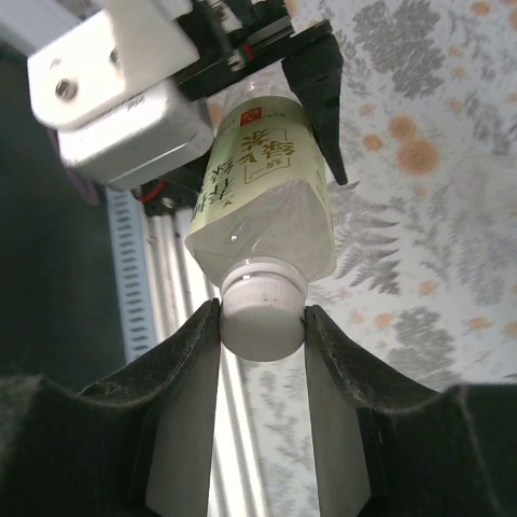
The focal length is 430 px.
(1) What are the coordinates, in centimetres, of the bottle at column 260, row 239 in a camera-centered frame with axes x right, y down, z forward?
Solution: (-0.3, -0.7, 17.1)
